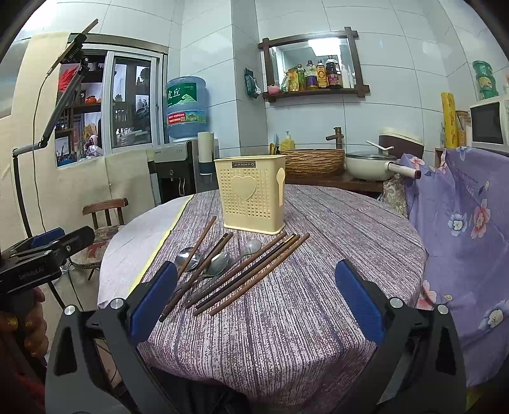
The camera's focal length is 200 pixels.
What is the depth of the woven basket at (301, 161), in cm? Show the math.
True span: about 13.0 cm
Edges: (314, 149), (314, 175)
Apparent span = 175 - 149 = 26 px
Distance = focal length * true span / apparent span = 200 * 13.0 / 26 = 100.0 cm
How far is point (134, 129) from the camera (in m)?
1.025
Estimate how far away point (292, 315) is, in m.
0.189
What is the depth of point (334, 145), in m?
1.221
